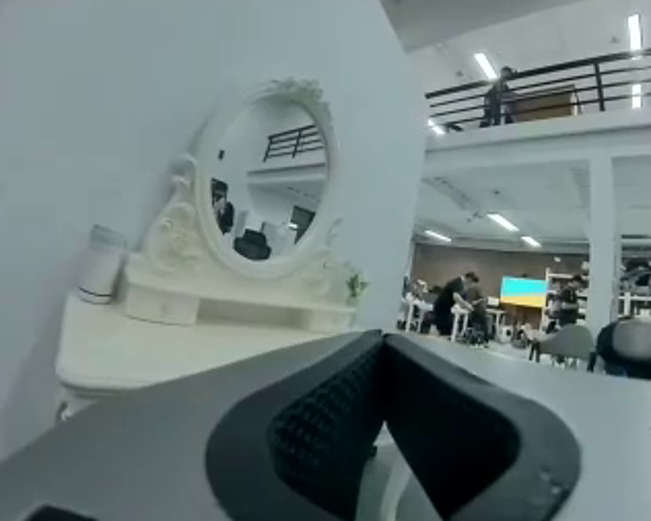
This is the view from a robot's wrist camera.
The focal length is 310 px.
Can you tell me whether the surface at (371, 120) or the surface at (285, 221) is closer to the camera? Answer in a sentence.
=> Of the two, the surface at (371, 120) and the surface at (285, 221), the one nearest the camera is the surface at (285, 221).
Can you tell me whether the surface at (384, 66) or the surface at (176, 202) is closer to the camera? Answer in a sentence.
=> Of the two, the surface at (384, 66) and the surface at (176, 202), the one nearest the camera is the surface at (176, 202).
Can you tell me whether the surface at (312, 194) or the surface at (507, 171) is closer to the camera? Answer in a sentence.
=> Of the two, the surface at (312, 194) and the surface at (507, 171), the one nearest the camera is the surface at (312, 194).
